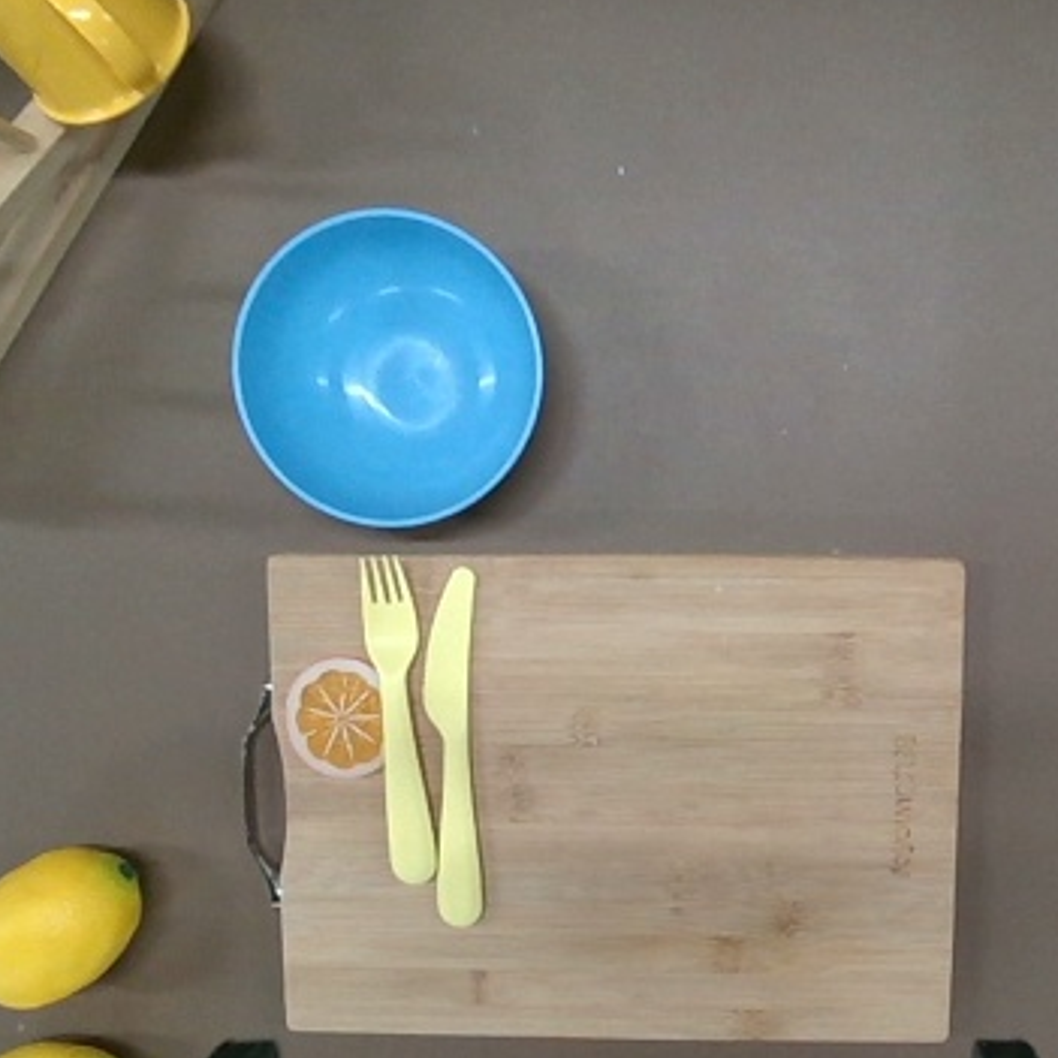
The camera is separated from the flat orange-slice sticker located at (336, 718) by 56 cm.
The round blue bowl located at (387, 369) measures 14 cm across.
From the lens, the rectangular bamboo cutting board located at (694, 794) is about 56 cm away.
The width of the rectangular bamboo cutting board located at (694, 794) is 32 cm.
The direct distance between the flat orange-slice sticker located at (336, 718) and the round blue bowl located at (387, 369) works out to 17 cm.
The 3D distance between the pale yellow plastic fork located at (399, 739) and the rectangular bamboo cutting board located at (694, 794) comes to 14 cm.
